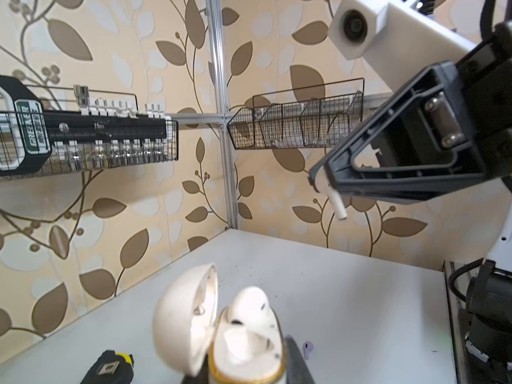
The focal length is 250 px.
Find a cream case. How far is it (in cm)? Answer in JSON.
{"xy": [240, 340], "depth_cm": 7.3}
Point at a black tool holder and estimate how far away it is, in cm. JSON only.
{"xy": [289, 131], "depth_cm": 75.6}
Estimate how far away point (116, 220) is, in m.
0.66
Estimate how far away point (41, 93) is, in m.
0.50
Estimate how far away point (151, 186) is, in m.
0.73
